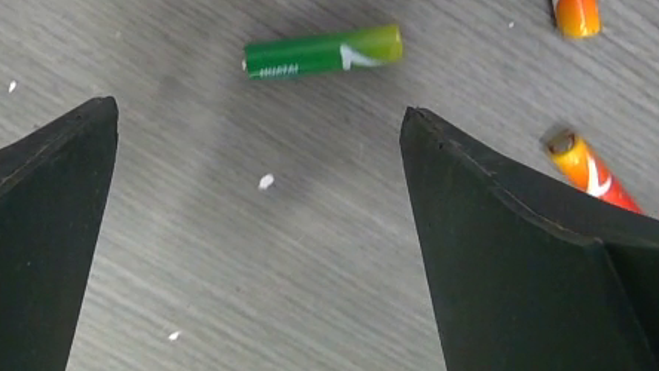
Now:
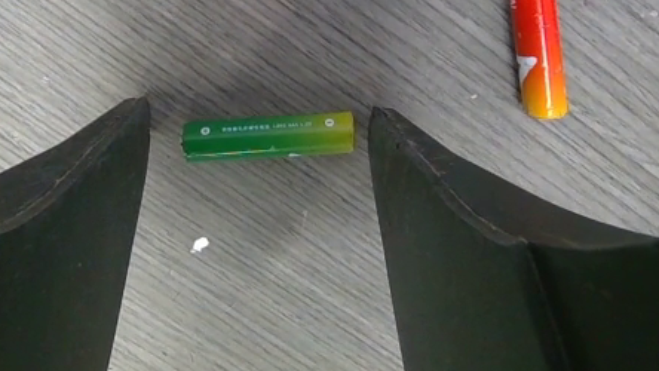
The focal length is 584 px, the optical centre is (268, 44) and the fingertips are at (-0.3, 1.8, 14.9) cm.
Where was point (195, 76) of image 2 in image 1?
[253, 22]
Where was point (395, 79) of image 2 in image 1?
[437, 13]
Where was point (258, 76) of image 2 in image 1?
[311, 18]
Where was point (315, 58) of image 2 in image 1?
out of view
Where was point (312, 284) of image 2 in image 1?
[372, 214]
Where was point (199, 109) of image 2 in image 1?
[258, 52]
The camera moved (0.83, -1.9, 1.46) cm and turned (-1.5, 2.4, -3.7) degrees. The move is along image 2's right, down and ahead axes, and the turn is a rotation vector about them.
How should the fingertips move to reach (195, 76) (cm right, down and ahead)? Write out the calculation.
In image 1: (253, 22)
Lens distortion: small
Corrected for the turn = (253, 22) rotated by (1.5, -2.4, 3.7) degrees = (230, 5)
Parallax in y = 5 − 76 = -71 px
Pixels from centre = 5 − 44 = -39 px
Depth = (focal length × move down − pixels from centre × move ahead) ÷ parallax = (584 × (-1.9) − (-39) × 1.46) ÷ (-71) = (-1109.6 − (-56.94)) ÷ (-71) = -1052.66 ÷ (-71) = 14.8 cm
Right of the camera = (x − centre x) × depth ÷ focal length = (195 − 268) × 14.8 ÷ 584 = -1.9 cm
Down from the camera = (y − centre y) × depth ÷ focal length = (76 − 44) × 14.8 ÷ 584 = 0.8 cm
Offset = (right, down, depth) − fingertips = (-1.9, 0.8, 14.8) − (-0.3, 1.8, 14.9) = (-1.6, -1.0, -0.1) cm
Between the fingers? maybe
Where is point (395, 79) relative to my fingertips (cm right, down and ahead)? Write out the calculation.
In image 1: (437, 13)
Lens distortion: small
Corrected for the turn = (437, 13) rotated by (1.5, -2.4, 3.7) degrees = (413, 8)
Parallax in y = 8 − 79 = -71 px
Pixels from centre = 8 − 44 = -36 px
Depth = (focal length × move down − pixels from centre × move ahead) ÷ parallax = (584 × (-1.9) − (-36) × 1.46) ÷ (-71) = (-1109.6 − (-52.56)) ÷ (-71) = -1057.04 ÷ (-71) = 14.9 cm
Right of the camera = (x − centre x) × depth ÷ focal length = (395 − 268) × 14.9 ÷ 584 = 3.2 cm
Down from the camera = (y − centre y) × depth ÷ focal length = (79 − 44) × 14.9 ÷ 584 = 0.9 cm
Offset = (right, down, depth) − fingertips = (3.2, 0.9, 14.9) − (-0.3, 1.8, 14.9) = (3.5, -0.9, 0.0) cm
Between the fingers? maybe
